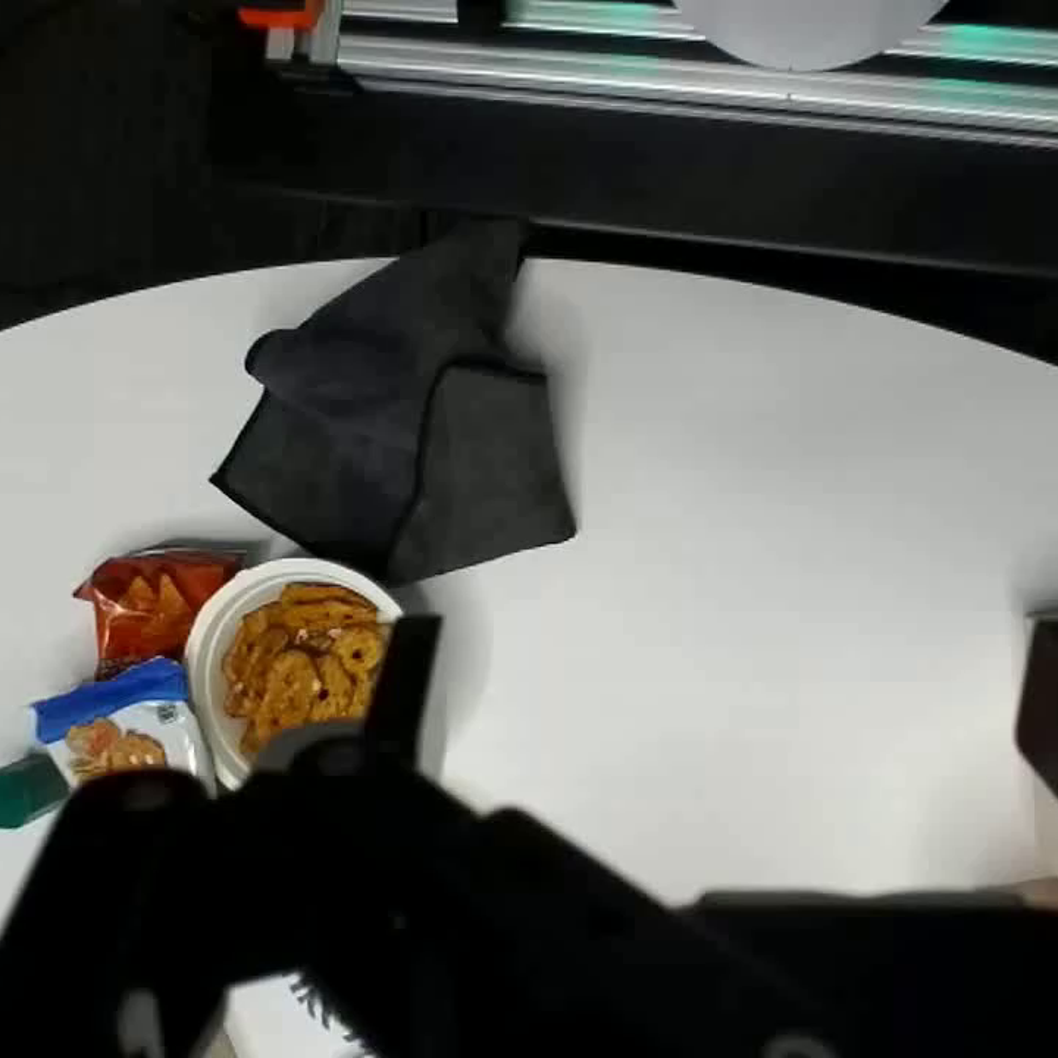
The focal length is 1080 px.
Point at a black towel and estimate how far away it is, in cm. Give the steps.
Pixel: (390, 460)
Opposite edges: (354, 285), (407, 581)
Apparent size = √((407 − 354)² + (581 − 285)²) = 301 px
Actual size ≈ 17.7 cm
Distance = focal length × actual size / apparent size = 1080 × 17.7 / 301 = 63.5 cm
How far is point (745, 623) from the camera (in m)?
0.624
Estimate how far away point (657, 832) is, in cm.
65.0
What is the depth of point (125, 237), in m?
1.487
